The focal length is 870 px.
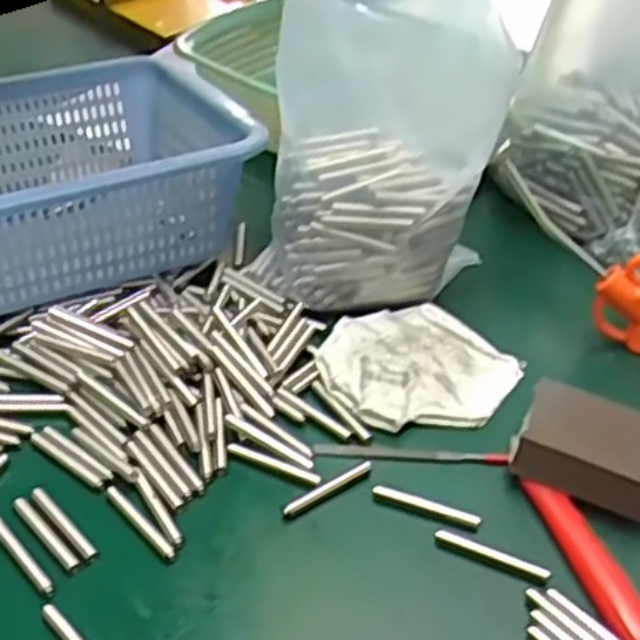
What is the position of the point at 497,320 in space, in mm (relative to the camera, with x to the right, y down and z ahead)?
(144, 1, 716)

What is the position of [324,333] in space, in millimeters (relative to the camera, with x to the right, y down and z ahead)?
(3, 9, 574)

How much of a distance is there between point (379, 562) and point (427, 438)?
96 mm

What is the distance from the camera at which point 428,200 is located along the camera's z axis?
549 mm

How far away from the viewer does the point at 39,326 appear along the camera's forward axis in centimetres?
55.4

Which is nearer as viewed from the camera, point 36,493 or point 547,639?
point 547,639

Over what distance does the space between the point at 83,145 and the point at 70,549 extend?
1.336 ft

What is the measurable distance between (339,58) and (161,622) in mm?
335

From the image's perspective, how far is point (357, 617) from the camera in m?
0.415

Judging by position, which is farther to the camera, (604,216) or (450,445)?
(604,216)

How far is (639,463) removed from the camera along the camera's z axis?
1.484 feet

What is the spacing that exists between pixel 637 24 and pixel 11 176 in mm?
516

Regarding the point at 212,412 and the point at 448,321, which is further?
the point at 448,321

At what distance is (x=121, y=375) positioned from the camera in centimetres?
52.8

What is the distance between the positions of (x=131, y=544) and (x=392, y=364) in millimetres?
197

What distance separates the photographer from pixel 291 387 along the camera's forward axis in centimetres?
53.9

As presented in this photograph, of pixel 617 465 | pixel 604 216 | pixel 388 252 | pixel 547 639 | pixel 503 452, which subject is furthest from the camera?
pixel 604 216

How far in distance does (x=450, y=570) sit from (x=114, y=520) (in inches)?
6.95

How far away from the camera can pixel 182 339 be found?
21.30 inches

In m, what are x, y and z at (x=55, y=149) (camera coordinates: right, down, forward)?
(-0.220, -0.142, 0.721)

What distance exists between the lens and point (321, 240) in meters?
0.569

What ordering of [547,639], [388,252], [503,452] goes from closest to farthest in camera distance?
[547,639] < [503,452] < [388,252]

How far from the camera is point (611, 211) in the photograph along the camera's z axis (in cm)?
66.6
